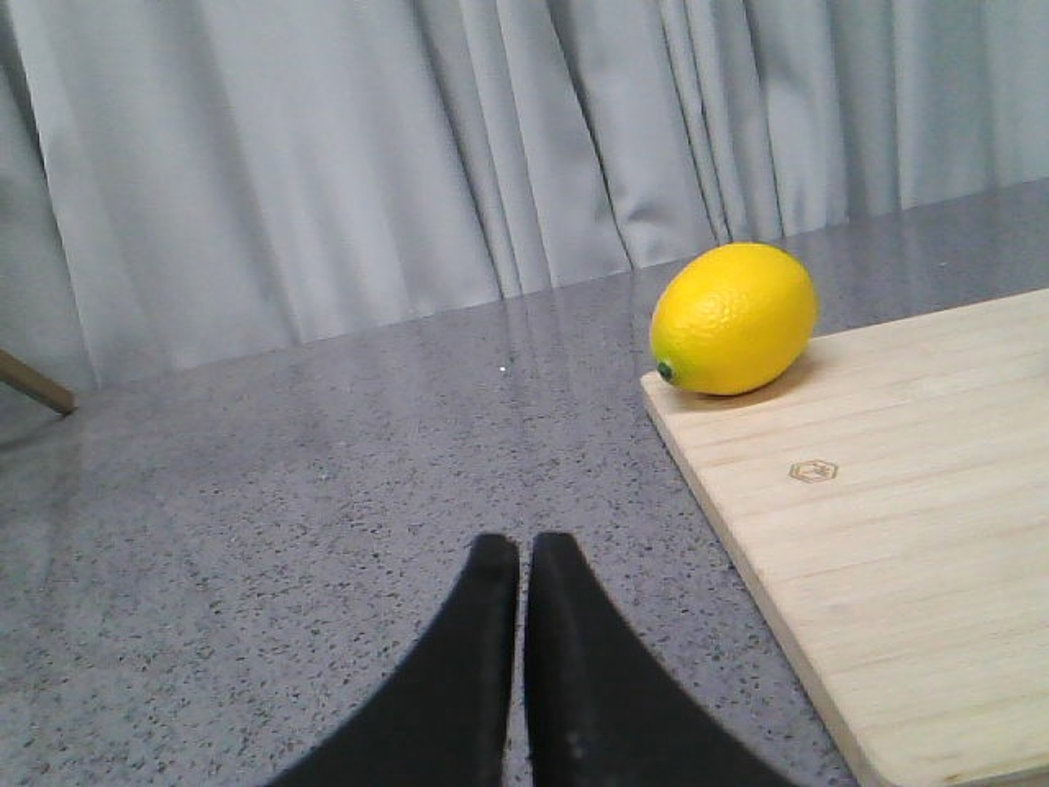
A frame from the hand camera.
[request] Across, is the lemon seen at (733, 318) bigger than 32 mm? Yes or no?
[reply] Yes.
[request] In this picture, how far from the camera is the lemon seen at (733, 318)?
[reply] Maybe 35.3 cm.
